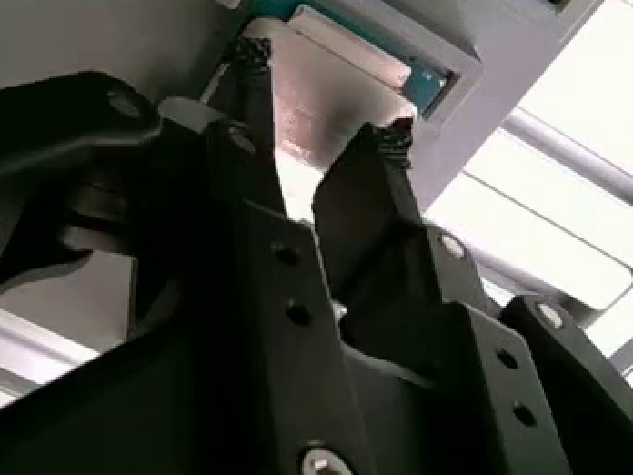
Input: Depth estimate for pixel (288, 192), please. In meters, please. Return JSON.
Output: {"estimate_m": 0.171}
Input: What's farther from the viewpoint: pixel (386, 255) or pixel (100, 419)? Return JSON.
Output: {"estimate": "pixel (386, 255)"}
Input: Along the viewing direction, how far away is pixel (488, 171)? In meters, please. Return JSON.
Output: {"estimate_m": 0.193}
